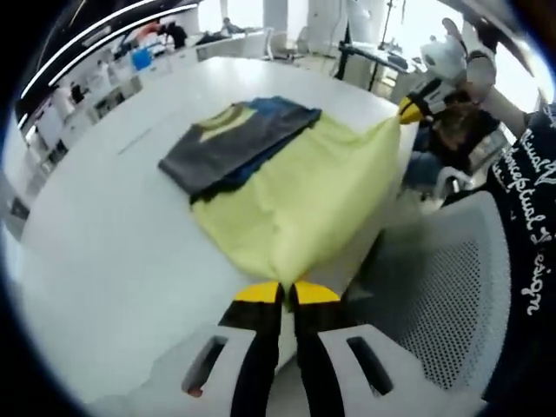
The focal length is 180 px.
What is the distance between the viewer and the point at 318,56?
135.84 inches

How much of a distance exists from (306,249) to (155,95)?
83.5 cm

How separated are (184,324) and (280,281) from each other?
0.151 metres

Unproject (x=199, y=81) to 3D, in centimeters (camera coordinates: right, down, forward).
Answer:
(-33.7, -48.9, 54.9)

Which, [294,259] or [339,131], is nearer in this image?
[294,259]

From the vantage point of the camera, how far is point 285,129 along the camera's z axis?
34.1cm

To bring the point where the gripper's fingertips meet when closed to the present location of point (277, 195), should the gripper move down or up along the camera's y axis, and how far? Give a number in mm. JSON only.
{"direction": "up", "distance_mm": 64}

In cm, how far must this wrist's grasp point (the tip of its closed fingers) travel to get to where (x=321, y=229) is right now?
4.5

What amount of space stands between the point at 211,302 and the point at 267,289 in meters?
0.123

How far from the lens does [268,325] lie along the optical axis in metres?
0.067

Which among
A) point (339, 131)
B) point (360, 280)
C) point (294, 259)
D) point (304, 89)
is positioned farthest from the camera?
point (304, 89)

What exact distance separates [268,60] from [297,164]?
259.5 centimetres

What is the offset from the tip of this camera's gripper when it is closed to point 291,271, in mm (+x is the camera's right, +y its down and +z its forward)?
(7, -6, -6)

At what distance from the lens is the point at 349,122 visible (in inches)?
14.91

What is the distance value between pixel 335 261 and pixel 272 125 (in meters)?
0.279

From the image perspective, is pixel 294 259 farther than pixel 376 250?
No

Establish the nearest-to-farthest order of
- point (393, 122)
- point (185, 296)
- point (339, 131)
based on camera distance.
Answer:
point (185, 296) < point (393, 122) < point (339, 131)

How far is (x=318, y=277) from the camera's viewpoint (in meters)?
0.202

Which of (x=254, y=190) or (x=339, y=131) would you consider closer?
(x=254, y=190)

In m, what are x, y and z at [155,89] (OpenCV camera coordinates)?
(-0.605, -0.541, 0.568)

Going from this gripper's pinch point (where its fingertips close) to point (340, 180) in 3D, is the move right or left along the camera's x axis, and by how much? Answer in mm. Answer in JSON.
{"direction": "right", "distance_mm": 54}

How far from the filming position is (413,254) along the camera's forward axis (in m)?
0.180

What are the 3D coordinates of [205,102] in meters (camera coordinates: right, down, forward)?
(-0.223, -0.287, 0.425)

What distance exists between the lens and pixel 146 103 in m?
0.479

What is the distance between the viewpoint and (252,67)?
0.621 m

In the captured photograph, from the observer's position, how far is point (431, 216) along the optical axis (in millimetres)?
189

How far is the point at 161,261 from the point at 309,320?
21.8 cm
